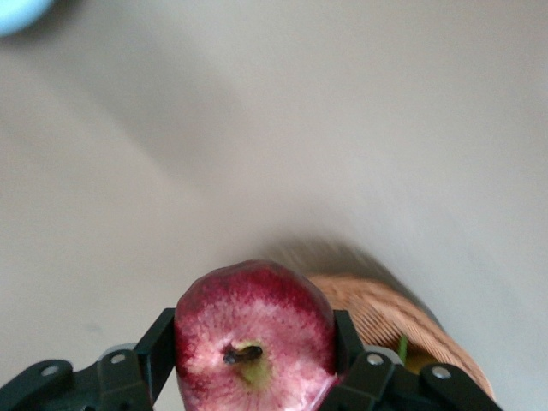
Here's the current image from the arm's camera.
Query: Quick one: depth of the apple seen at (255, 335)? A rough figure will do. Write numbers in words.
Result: Five inches
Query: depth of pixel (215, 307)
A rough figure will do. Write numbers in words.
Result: Five inches
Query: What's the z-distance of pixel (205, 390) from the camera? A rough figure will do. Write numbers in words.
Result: Five inches
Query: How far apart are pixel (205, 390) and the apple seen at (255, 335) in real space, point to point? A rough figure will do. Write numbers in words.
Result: One inch
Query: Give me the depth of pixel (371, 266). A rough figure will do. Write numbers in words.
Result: Fifteen inches
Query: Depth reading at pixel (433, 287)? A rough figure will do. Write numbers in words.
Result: Fifteen inches
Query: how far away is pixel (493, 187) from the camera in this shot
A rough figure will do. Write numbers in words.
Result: Fourteen inches
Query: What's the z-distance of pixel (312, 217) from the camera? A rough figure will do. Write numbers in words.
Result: Fourteen inches
